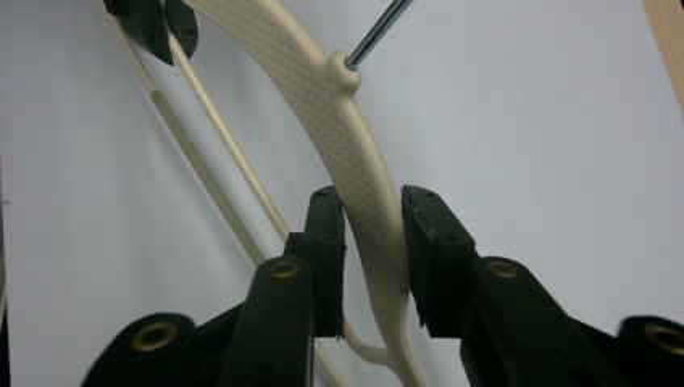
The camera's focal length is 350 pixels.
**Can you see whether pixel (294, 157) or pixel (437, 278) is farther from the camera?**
pixel (294, 157)

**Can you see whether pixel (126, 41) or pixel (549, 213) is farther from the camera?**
pixel (549, 213)

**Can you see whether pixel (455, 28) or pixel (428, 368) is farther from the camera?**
pixel (455, 28)

